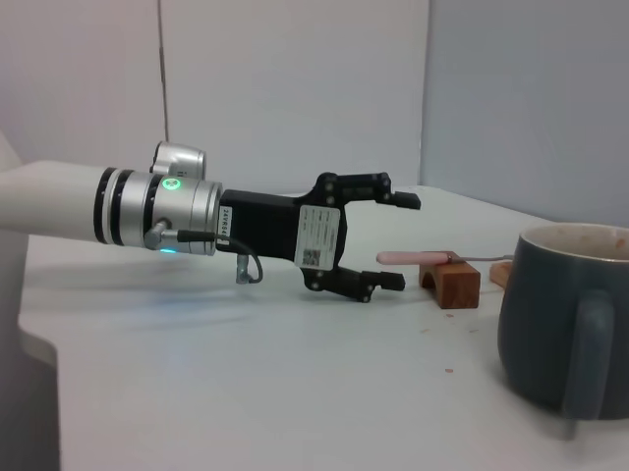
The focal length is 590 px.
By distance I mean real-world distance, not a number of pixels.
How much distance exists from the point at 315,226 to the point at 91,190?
159mm

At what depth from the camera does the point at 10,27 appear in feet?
2.444

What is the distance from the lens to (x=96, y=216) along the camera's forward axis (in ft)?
1.373

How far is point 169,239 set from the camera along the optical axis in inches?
16.71

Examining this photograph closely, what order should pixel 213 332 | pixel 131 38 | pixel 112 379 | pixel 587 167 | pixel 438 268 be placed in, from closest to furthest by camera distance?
pixel 112 379 < pixel 213 332 < pixel 438 268 < pixel 587 167 < pixel 131 38

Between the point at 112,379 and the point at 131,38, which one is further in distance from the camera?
the point at 131,38

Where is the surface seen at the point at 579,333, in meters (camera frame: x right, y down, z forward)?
(0.119, 0.044, 0.277)

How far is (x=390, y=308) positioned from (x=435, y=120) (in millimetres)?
553

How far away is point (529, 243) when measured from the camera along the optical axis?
12.54 inches

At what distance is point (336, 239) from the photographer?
441 millimetres

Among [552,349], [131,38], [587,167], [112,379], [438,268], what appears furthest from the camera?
[131,38]

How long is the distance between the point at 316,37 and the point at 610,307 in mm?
694

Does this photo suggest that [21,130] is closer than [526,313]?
No

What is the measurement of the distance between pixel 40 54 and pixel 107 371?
562 mm

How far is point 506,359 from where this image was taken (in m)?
0.338

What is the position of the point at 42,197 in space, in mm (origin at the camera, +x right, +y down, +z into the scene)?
(-192, -27, 414)

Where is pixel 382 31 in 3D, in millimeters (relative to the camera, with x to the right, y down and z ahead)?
(93, -311, 905)

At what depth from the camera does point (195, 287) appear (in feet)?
1.650

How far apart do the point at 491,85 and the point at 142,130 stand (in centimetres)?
48.7

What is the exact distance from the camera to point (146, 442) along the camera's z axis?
0.290 m

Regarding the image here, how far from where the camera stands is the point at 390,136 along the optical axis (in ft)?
3.151

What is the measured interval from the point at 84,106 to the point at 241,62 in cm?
22.1

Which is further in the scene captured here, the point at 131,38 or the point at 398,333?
the point at 131,38
